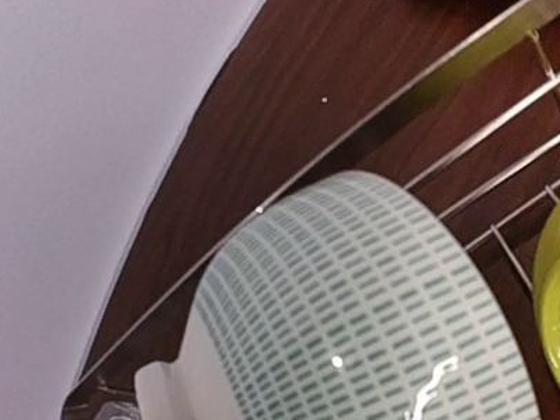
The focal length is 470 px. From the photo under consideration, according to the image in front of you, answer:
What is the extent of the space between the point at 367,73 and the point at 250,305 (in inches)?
9.63

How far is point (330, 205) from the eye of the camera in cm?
9.0

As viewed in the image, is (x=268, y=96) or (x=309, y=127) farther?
(x=268, y=96)

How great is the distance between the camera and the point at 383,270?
75 mm

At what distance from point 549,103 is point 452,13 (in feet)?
0.309

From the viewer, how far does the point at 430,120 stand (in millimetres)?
256

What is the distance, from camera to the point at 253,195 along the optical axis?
1.081 feet

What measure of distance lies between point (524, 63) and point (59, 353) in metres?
0.478

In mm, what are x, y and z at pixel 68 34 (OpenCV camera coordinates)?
(-175, -144, 345)

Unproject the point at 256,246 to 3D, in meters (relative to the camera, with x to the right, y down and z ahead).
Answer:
(-0.005, 0.007, 0.093)

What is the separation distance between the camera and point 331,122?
30.3 cm

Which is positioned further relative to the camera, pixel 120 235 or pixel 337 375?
pixel 120 235

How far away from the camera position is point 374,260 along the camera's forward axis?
0.077 metres

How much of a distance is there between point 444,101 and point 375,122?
13.7 cm

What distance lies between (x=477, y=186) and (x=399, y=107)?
0.368ft

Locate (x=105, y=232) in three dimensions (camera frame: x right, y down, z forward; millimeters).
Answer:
(-167, 18, 434)

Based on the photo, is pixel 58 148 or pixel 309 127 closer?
pixel 309 127

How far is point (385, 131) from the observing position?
0.141 metres

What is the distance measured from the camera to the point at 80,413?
0.644 feet

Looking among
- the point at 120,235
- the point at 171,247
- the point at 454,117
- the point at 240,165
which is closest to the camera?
the point at 454,117

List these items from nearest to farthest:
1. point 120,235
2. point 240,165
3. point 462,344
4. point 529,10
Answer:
point 462,344
point 529,10
point 240,165
point 120,235

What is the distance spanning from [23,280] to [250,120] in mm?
253

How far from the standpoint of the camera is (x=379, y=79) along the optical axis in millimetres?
289
